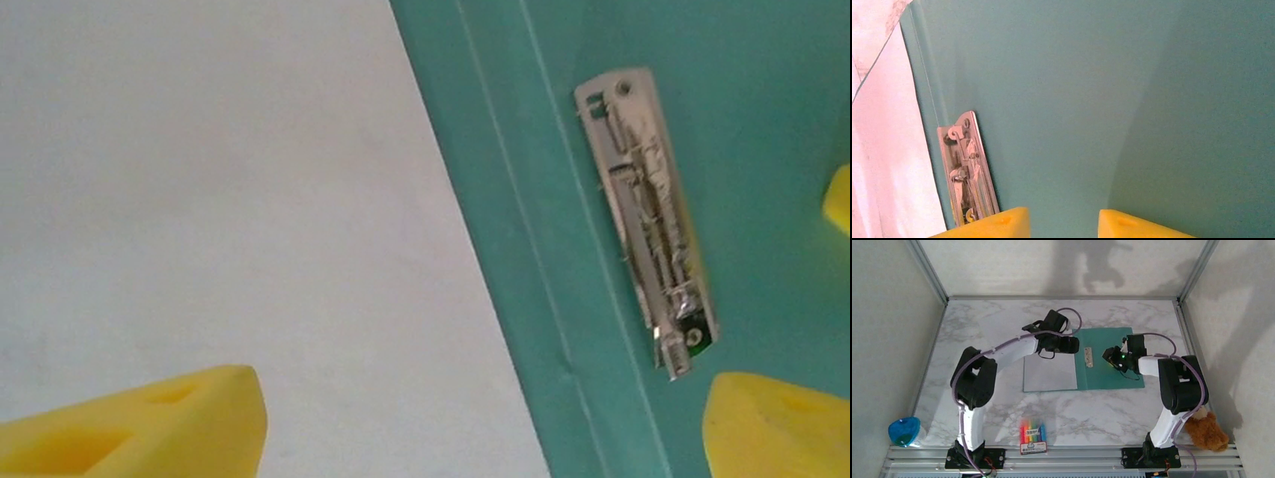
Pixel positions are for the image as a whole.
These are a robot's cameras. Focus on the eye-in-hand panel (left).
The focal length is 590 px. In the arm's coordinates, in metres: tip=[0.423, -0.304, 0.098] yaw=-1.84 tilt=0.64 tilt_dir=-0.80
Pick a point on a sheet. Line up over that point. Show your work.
Sheet: at (196, 158)
Spot straight below the gripper: (389, 325)
Offset right in the picture: about -0.052 m
Offset up in the picture: about 0.046 m
Picture right, in the arm's axes = (cos(yaw), sin(yaw)) = (cos(-1.84), sin(-1.84)) = (-0.266, -0.964)
Picture up, in the arm's axes = (-sin(yaw), cos(yaw)) = (0.964, -0.266)
Move = offset right * picture right + offset up * picture up = -0.052 * (-0.266, -0.964) + 0.046 * (0.964, -0.266) = (0.058, 0.038) m
New position = tip + move = (0.423, -0.304) + (0.058, 0.038) = (0.481, -0.266) m
Length of the move = sqrt(0.058^2 + 0.038^2) = 0.069 m
Already lined up (within 0.02 m)? 0.069 >= 0.02, so no
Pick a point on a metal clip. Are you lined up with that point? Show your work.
Metal clip: at (651, 219)
Spot straight below the gripper: (389, 325)
Offset right in the picture: about 0.087 m
Offset up in the picture: about 0.032 m
Picture right, in the arm's axes = (cos(yaw), sin(yaw)) = (cos(-1.84), sin(-1.84)) = (-0.266, -0.964)
Picture up, in the arm's axes = (-sin(yaw), cos(yaw)) = (0.964, -0.266)
Move = offset right * picture right + offset up * picture up = 0.087 * (-0.266, -0.964) + 0.032 * (0.964, -0.266) = (0.008, -0.092) m
New position = tip + move = (0.423, -0.304) + (0.008, -0.092) = (0.431, -0.396) m
Length of the move = sqrt(0.008^2 + (-0.092)^2) = 0.092 m
Lined up (within 0.02 m)? 0.092 >= 0.02, so no
